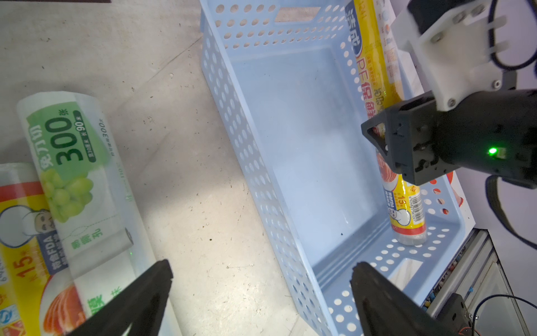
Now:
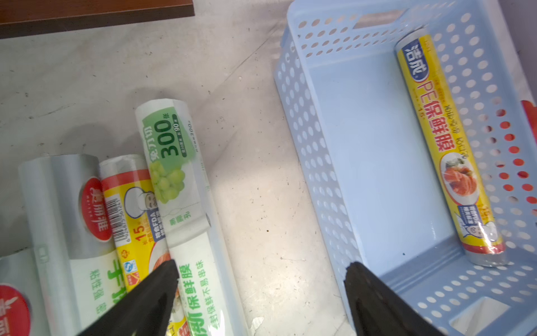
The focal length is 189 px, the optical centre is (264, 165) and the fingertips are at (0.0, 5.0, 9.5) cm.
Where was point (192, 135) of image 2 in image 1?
[106, 136]
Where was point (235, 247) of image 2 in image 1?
[173, 263]
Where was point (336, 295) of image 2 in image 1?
[287, 296]
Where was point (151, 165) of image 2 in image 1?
[42, 175]
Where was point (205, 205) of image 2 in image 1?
[126, 218]
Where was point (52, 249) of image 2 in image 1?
out of view
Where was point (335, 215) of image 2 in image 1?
[276, 218]
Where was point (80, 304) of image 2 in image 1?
out of view
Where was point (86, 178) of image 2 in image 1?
out of view
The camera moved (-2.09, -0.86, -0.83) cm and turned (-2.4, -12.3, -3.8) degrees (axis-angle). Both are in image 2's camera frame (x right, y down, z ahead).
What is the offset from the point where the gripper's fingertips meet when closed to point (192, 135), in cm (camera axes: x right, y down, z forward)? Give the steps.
Same point in image 1: (106, 136)
Lens distortion: small
Without the rotation = (106, 136) rotated by (2.4, 12.3, 3.8) degrees = (166, 124)
Shift in x = 166 - 192 = -26 px
Pixels from centre = 166 - 264 = -98 px
Depth = (focal length × move right - pixels from centre × move ahead) / shift = (189 × (-2.09) - (-98) × (-0.83)) / (-26) = (-395.01 - 81.34) / (-26) = -476.35 / (-26) = 18.3 cm
Right of the camera ≈ -7.0 cm
Down from the camera ≈ -2.7 cm
Offset = (right, down, depth) - fingertips = (-7.0, -2.7, 18.3) - (0.0, 5.0, 9.5) = (-7.0, -7.7, 8.8) cm
Between the fingers? no
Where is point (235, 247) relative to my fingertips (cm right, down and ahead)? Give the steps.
Same point in image 1: (173, 263)
Lens distortion: small
Without the rotation = (173, 263) rotated by (2.4, 12.3, 3.8) degrees = (215, 242)
Shift in x = 215 - 235 = -20 px
Pixels from centre = 215 - 264 = -49 px
Depth = (focal length × move right - pixels from centre × move ahead) / shift = (189 × (-2.09) - (-49) × (-0.83)) / (-20) = (-395.01 - 40.67) / (-20) = -435.68 / (-20) = 21.8 cm
Right of the camera ≈ -3.3 cm
Down from the camera ≈ 8.8 cm
Offset = (right, down, depth) - fingertips = (-3.3, 8.8, 21.8) - (0.0, 5.0, 9.5) = (-3.3, 3.8, 12.3) cm
Between the fingers? no
